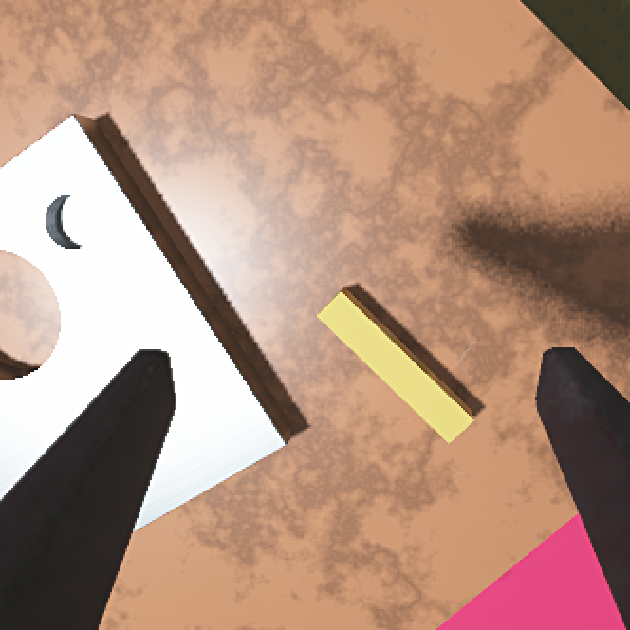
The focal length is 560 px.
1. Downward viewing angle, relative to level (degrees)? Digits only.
75
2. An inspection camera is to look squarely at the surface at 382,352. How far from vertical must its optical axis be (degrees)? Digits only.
1
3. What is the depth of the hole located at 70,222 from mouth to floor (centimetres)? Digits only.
0.7
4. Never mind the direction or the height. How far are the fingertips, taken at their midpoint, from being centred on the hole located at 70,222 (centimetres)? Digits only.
11.2
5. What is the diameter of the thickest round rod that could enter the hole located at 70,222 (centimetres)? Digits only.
1.9
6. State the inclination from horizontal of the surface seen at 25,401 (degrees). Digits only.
0
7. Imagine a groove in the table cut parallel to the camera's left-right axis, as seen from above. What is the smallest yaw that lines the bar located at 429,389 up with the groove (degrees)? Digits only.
43
